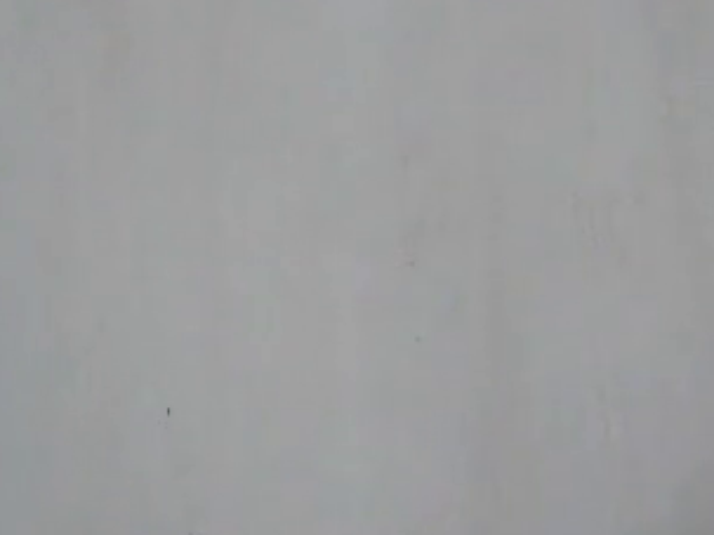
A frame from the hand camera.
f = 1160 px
The camera is separated from the spot at pixel (x=559, y=159) by thirty-eight centimetres.
The spot at pixel (x=408, y=60) lies at roughly forty centimetres from the camera.
The spot at pixel (x=559, y=159) lies at a distance from the spot at pixel (x=126, y=225) of about fourteen centimetres.
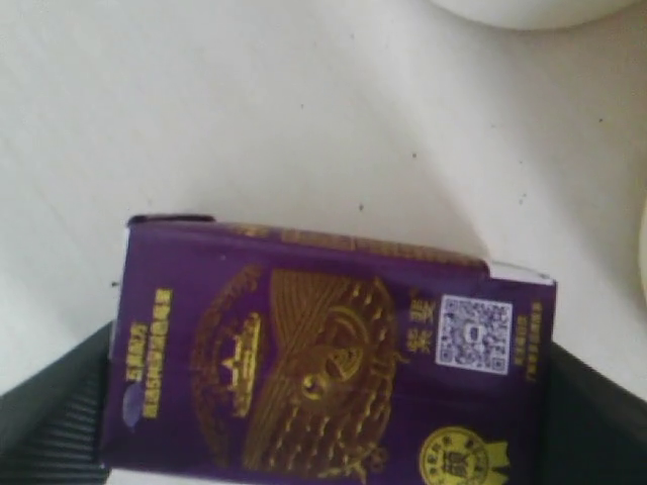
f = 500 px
The camera is separated from the spot at pixel (x=301, y=241) by ten centimetres.
The spot at pixel (x=97, y=82) lies at roughly thirteen centimetres from the camera.
The spot at pixel (x=477, y=319) lies at a distance from the spot at pixel (x=638, y=246) of about six centimetres.
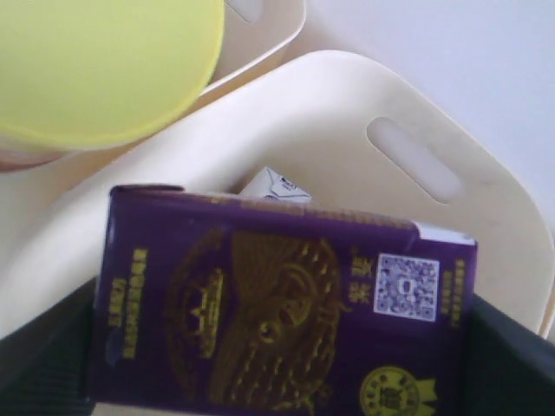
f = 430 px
The camera is separated from the spot at pixel (x=60, y=383) by eight centimetres.
The spot at pixel (x=353, y=62) lies at roughly twenty-six centimetres from the camera.
The spot at pixel (x=466, y=386) lies at a distance from the spot at pixel (x=60, y=383) of about eight centimetres.
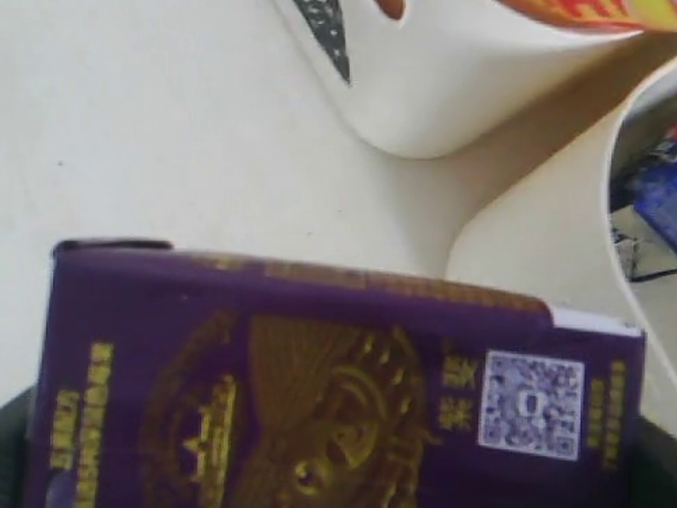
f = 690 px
The camera is separated from the spot at pixel (x=302, y=191) by thirty-three centimetres.
The spot at pixel (x=462, y=21) lies at roughly twenty-two centimetres from the camera.
The spot at pixel (x=245, y=72) lies at a distance from the spot at pixel (x=290, y=440) of about twenty-eight centimetres.
